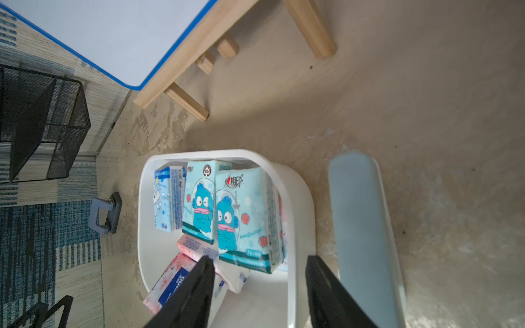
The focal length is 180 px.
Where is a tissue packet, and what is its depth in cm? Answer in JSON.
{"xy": [248, 220], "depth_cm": 14.3}
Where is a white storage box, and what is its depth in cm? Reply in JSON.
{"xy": [270, 303], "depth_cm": 19.8}
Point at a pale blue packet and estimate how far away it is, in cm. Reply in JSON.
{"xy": [161, 188], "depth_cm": 22.7}
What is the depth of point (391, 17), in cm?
13.8
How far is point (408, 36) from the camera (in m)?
0.13
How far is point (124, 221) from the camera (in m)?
0.49
